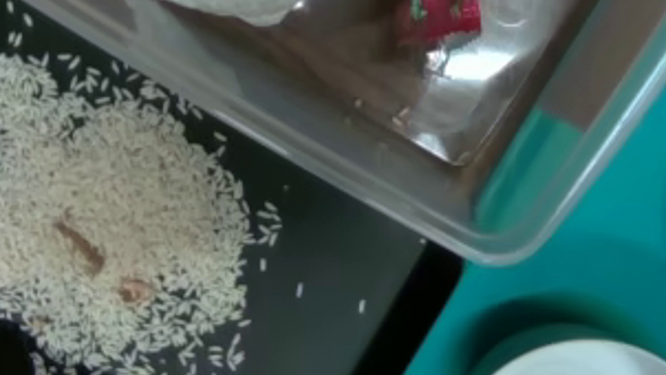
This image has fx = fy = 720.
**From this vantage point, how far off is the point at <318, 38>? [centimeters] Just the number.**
32.5

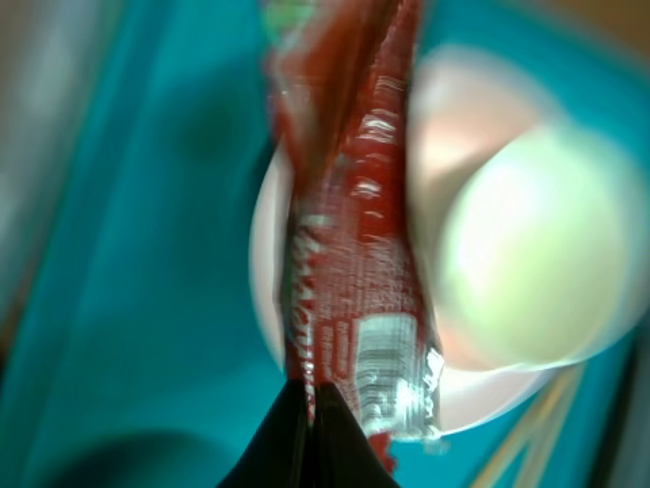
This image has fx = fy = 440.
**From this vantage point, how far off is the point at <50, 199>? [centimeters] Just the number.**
18.0

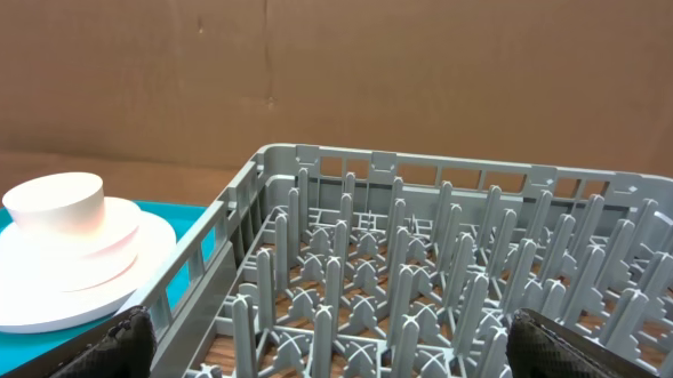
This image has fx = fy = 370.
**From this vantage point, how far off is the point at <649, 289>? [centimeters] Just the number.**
36.3

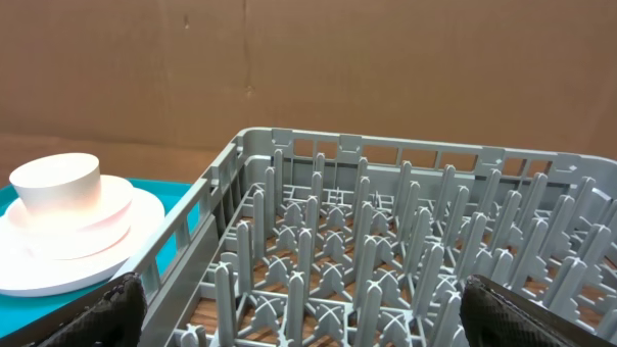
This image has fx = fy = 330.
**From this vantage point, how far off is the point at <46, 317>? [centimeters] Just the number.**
6.5

